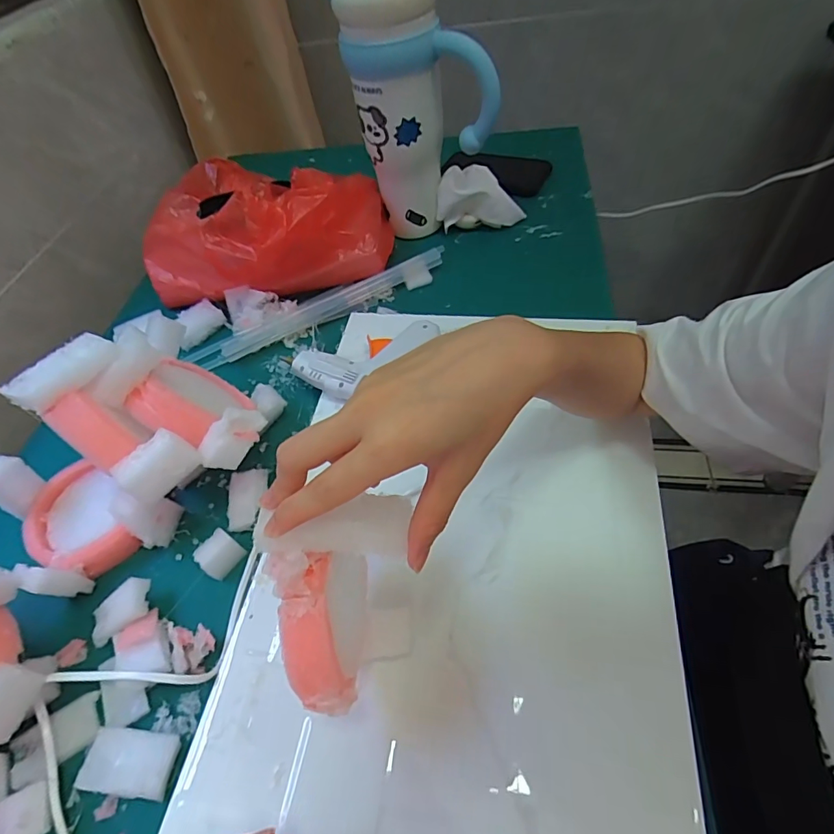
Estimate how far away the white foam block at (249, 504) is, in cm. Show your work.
Edge pixels: (249, 470), (245, 531)
Physical size ~ 5.2 cm
Size in pixels = sqrt((249 - 245)**2 + (531 - 470)**2) = 61 px
Focal length ~ 470 px
Depth = focal length * physical size / size in pixels = 470 * 5.2 / 61 = 40.1 cm
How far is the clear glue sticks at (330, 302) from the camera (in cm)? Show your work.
Edge pixels: (191, 362), (441, 260)
Physical size ~ 30.5 cm
Size in pixels = sqrt((441 - 191)**2 + (362 - 260)**2) = 270 px
Depth = focal length * physical size / size in pixels = 470 * 30.5 / 270 = 53.1 cm
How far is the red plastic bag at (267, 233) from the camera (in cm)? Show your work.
Edge pixels: (142, 249), (389, 220)
Physical size ~ 29.3 cm
Size in pixels = sqrt((389 - 142)**2 + (249 - 220)**2) = 249 px
Depth = focal length * physical size / size in pixels = 470 * 29.3 / 249 = 55.3 cm
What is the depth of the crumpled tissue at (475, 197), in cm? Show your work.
Edge pixels: (436, 215), (526, 215)
Physical size ~ 11.3 cm
Size in pixels = 526 - 436 = 90 px
Depth = focal length * physical size / size in pixels = 470 * 11.3 / 90 = 59.0 cm
